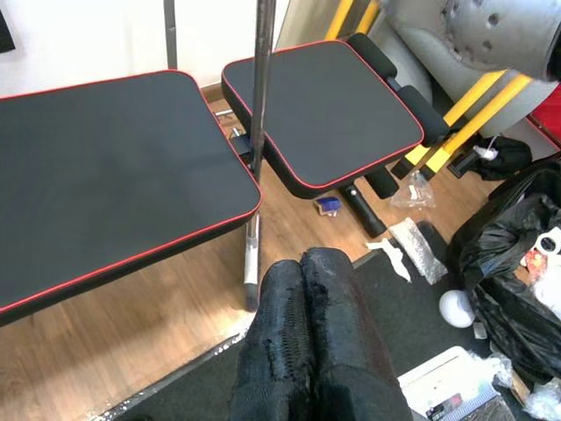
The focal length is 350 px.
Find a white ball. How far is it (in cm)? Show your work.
Position in the image: (458, 308)
Opposite edges: (449, 290), (462, 328)
Size in pixels = √((462 − 449)² + (328 − 290)²) = 40 px
Actual size ≈ 10.4 cm
Depth = focal length × actual size / size in pixels = 350 × 10.4 / 40 = 91.0 cm
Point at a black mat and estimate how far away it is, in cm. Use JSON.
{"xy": [175, 400], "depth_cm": 72.4}
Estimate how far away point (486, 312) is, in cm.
90.8
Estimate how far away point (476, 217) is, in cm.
105.4
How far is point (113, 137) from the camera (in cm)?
46.0
